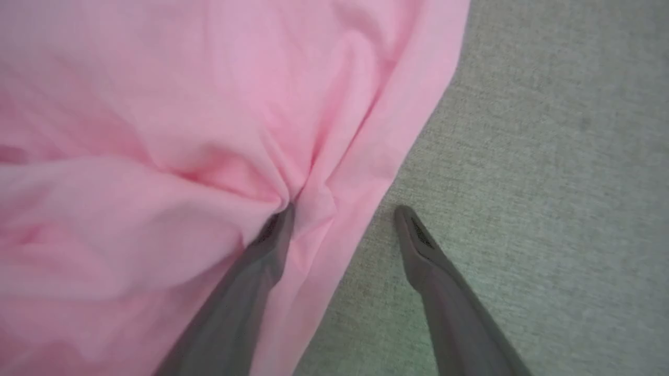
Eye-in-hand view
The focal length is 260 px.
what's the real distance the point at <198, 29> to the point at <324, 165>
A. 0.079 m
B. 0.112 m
A.
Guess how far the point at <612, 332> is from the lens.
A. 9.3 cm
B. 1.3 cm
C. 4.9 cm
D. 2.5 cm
A.
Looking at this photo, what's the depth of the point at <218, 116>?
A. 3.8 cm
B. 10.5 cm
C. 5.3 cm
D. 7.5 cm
B.
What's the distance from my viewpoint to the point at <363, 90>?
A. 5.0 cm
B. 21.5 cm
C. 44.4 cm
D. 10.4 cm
D.
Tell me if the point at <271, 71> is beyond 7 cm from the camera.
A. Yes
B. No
A.
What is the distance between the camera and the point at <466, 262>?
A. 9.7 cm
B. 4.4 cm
A.
